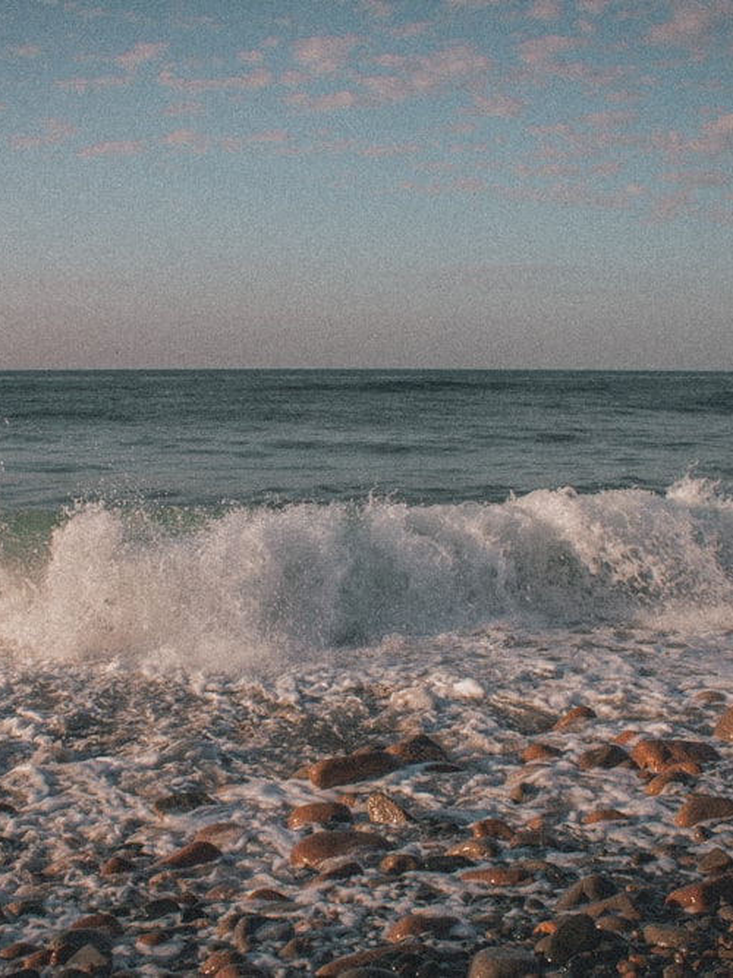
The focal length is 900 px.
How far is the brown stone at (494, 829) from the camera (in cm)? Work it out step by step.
Endpoints: (470, 827), (513, 831)
True size: about 16.6 cm
Apparent size = sqrt((513 - 470)^2 + (831 - 827)^2) = 43 px
Distance from the camera = focal length * true size / apparent size = 900 * 16.6 / 43 = 347.4 cm
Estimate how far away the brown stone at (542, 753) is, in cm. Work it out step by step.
Endpoints: (519, 755), (560, 750)
True size: about 19.2 cm
Apparent size = sqrt((560 - 519)^2 + (755 - 750)^2) = 41 px
Distance from the camera = focal length * true size / apparent size = 900 * 19.2 / 41 = 421.5 cm
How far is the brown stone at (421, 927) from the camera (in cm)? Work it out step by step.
Endpoints: (387, 930), (457, 923)
True size: about 21.8 cm
Apparent size = sqrt((457 - 387)^2 + (930 - 923)^2) = 70 px
Distance from the camera = focal length * true size / apparent size = 900 * 21.8 / 70 = 280.3 cm
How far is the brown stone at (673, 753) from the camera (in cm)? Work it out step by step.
Endpoints: (629, 755), (719, 755)
True size: about 40.3 cm
Apparent size = 719 - 629 = 90 px
Distance from the camera = focal length * true size / apparent size = 900 * 40.3 / 90 = 403.0 cm
